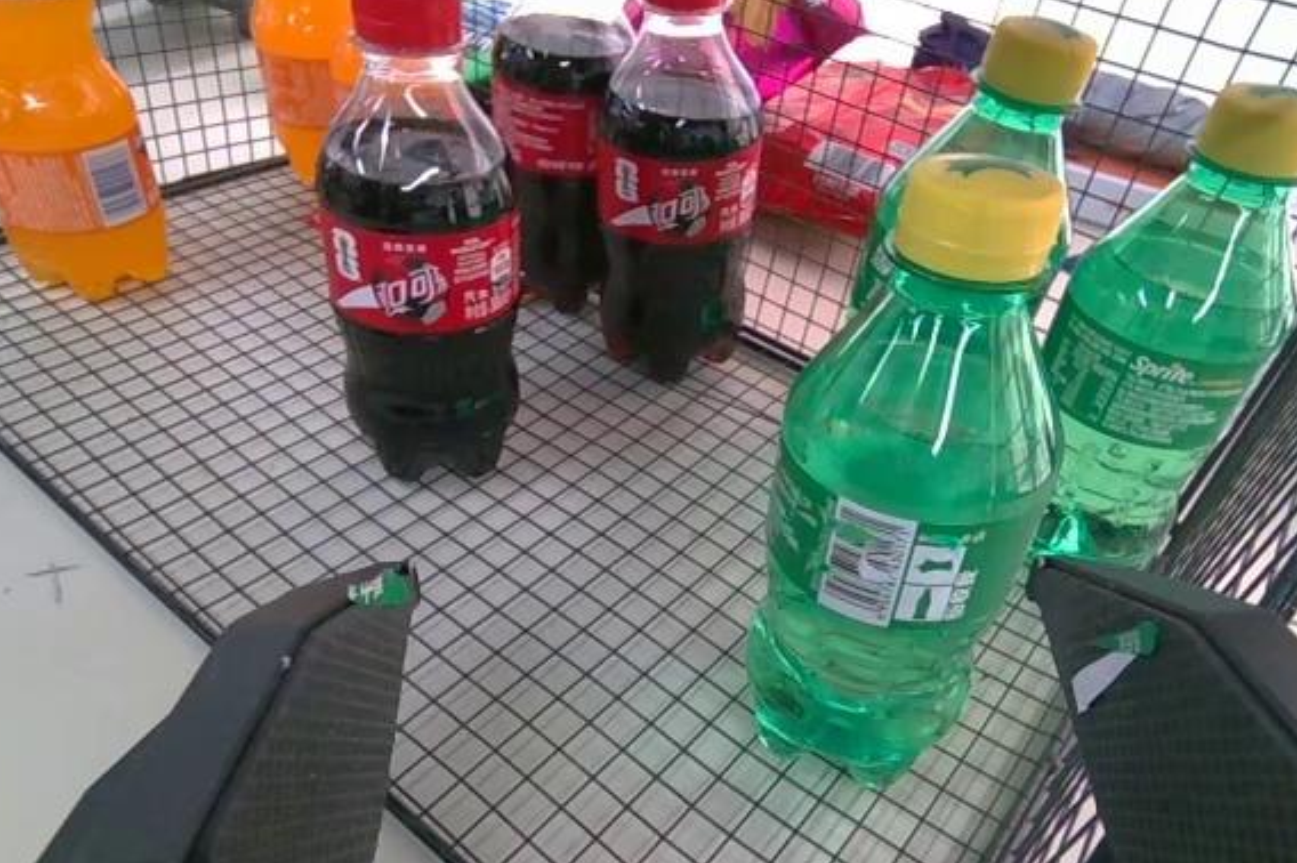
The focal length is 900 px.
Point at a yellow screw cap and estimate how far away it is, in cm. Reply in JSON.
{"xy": [980, 222], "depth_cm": 16.3}
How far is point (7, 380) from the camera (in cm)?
35.0
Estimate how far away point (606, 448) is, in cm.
36.0
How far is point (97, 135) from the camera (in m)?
0.350
